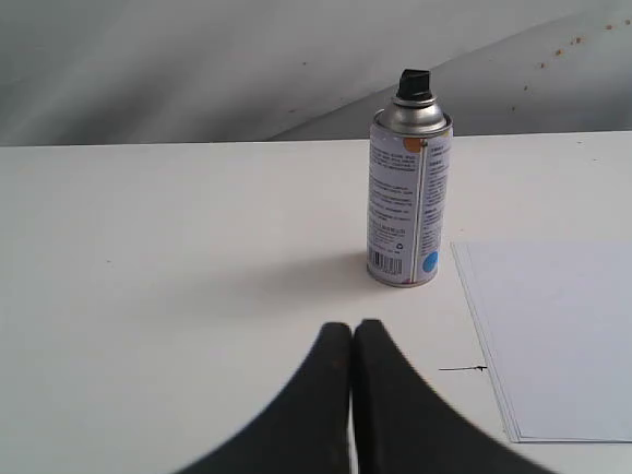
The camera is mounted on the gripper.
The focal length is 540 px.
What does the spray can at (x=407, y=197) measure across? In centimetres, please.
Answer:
~5.7 centimetres
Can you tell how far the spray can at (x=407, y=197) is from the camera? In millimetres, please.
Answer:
~384 millimetres
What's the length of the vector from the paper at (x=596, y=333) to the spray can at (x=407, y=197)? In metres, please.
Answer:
~0.166 metres
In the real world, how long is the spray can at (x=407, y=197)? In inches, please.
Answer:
~6.5 inches
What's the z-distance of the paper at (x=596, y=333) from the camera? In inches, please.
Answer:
~15.2 inches
